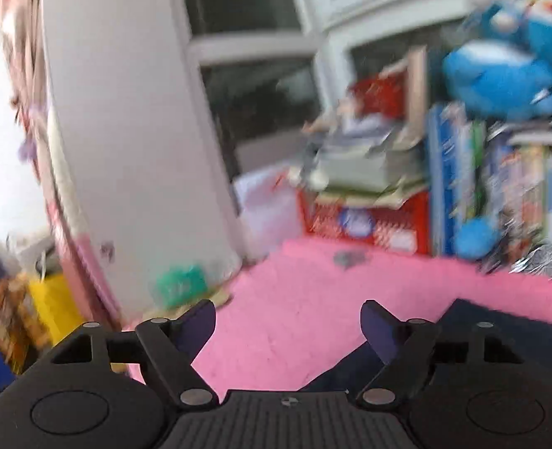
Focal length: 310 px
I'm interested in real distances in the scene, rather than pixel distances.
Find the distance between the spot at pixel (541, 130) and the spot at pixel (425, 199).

25.0 cm.

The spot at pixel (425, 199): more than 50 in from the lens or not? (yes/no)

No.

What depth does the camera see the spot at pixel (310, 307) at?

52.3 cm.

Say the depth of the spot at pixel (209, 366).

44.0 cm.

